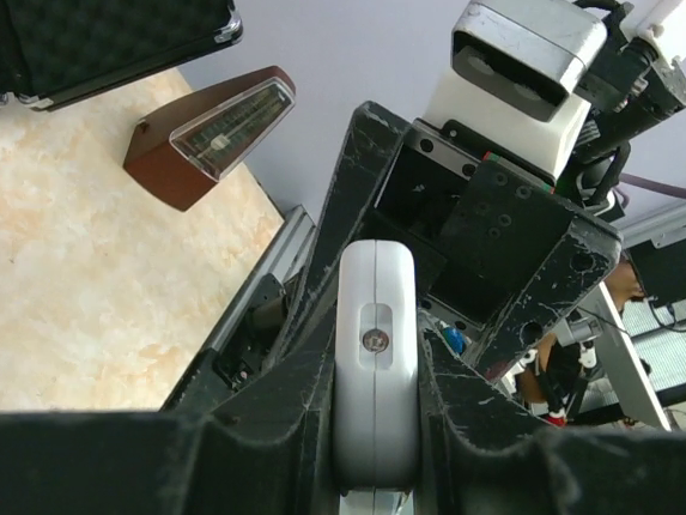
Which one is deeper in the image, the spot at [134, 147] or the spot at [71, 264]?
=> The spot at [134, 147]
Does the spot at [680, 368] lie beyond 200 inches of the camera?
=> Nope
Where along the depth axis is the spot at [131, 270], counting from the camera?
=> 21.7 inches
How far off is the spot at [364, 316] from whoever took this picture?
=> 4.1 inches
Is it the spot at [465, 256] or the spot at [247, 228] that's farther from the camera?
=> The spot at [247, 228]
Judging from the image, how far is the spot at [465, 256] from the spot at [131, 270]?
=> 16.9 inches
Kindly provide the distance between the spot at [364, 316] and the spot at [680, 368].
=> 161.9 inches
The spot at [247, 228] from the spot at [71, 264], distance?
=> 11.9 inches
